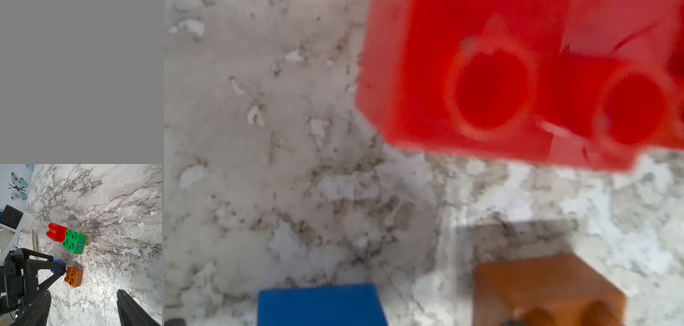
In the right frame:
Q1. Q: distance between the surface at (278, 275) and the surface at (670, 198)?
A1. approximately 11.9 centimeters

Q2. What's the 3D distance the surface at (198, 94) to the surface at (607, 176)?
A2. approximately 11.6 centimeters

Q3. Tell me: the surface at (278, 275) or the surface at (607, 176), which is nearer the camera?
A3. the surface at (278, 275)

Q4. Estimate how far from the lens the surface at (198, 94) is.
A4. approximately 8.5 centimeters

